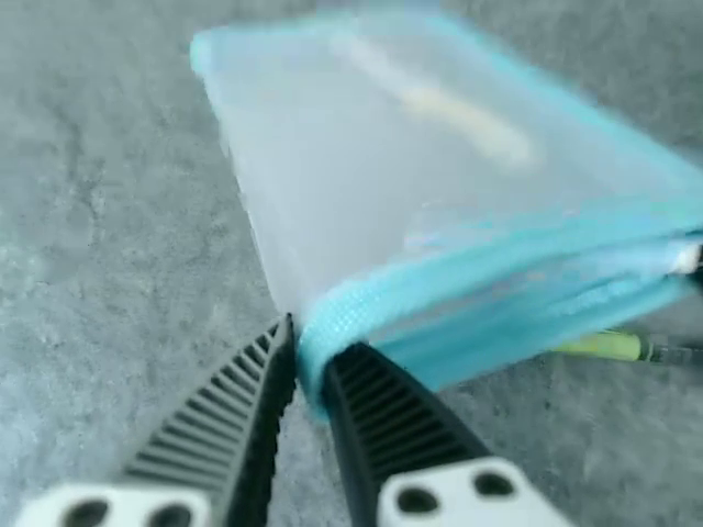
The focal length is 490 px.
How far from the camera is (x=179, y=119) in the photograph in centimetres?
25.1

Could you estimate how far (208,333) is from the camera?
23.0 centimetres

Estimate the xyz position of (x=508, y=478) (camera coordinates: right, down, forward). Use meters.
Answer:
(0.024, 0.032, 0.076)

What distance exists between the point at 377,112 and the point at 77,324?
173 millimetres

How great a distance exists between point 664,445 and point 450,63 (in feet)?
0.661

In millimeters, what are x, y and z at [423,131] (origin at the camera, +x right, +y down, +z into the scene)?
(35, -65, 237)

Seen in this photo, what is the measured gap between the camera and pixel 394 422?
91mm

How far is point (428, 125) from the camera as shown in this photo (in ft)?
0.782

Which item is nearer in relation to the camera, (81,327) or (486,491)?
(486,491)

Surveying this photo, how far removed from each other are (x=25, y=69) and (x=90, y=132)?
54 mm

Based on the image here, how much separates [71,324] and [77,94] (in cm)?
11.8

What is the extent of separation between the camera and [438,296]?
122 millimetres

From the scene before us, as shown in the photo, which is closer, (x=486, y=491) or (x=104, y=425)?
(x=486, y=491)

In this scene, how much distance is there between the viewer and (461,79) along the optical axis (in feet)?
0.819

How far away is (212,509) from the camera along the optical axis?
0.072 meters

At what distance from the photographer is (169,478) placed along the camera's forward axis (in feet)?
0.257

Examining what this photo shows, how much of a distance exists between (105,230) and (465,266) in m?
0.189

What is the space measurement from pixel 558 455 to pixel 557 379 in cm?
3.1

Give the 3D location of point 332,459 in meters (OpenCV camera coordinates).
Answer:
(-0.008, 0.084, 0.217)

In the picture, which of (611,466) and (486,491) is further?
(611,466)

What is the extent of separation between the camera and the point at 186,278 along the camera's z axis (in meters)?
0.235
